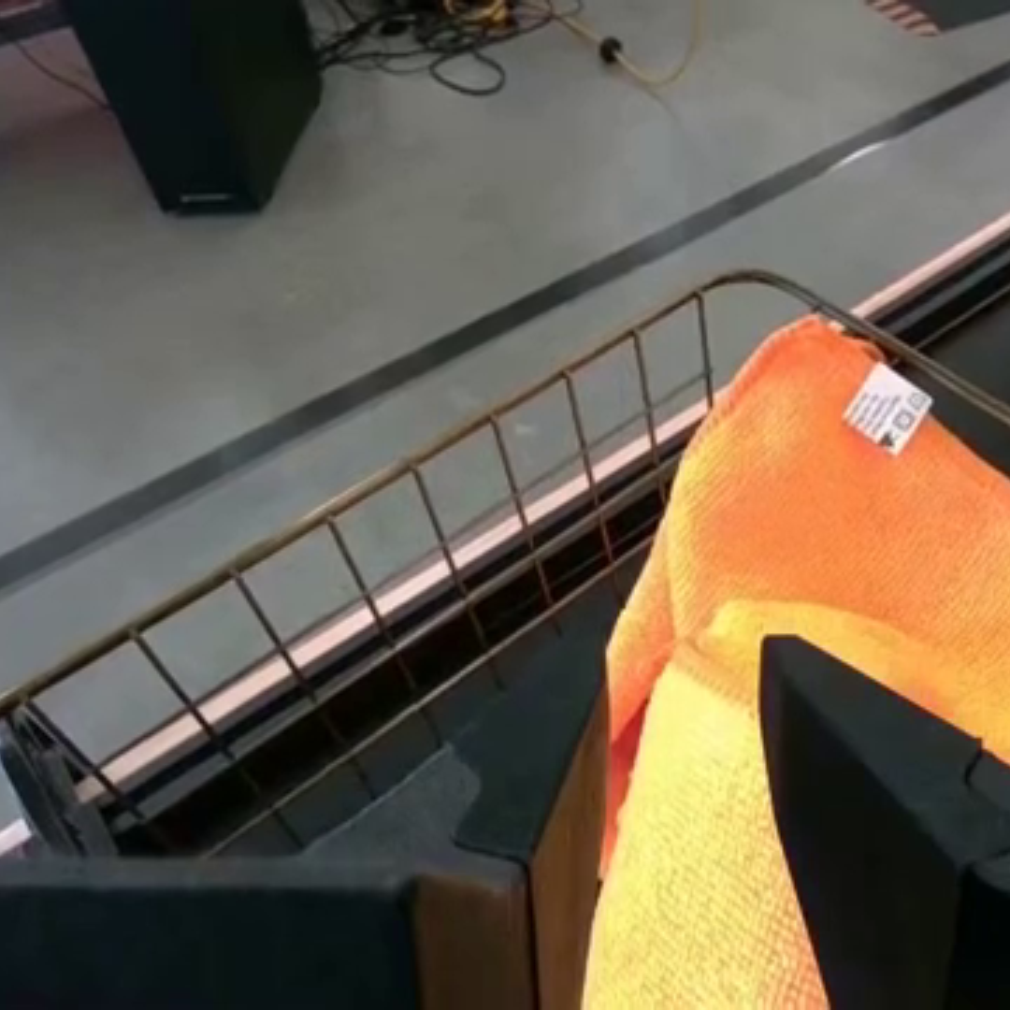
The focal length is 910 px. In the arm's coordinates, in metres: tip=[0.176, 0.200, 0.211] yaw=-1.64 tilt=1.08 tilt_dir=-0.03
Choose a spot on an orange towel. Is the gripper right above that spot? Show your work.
Orange towel: pixel (960, 604)
Going straight down, the gripper lands at: (688, 899)
Error right in the picture ≈ 0.084 m
Error up in the picture ≈ 0.098 m
Picture right, in the arm's axes = (cos(yaw), sin(yaw)) = (cos(-1.64), sin(-1.64)) = (-0.069, -0.998)
Picture up, in the arm's axes = (-sin(yaw), cos(yaw)) = (0.998, -0.069)
Move = error right × picture right + error up × picture up = 0.084 × (-0.069, -0.998) + 0.098 × (0.998, -0.069) = (0.092, -0.091) m
Target = tip + move = (0.176, 0.200) + (0.092, -0.091) = (0.268, 0.109) m
Length of the move = √(0.092² + (-0.091)²) = 0.129 m
Lined up (within 0.02 m)? 0.129 ≥ 0.02, so no
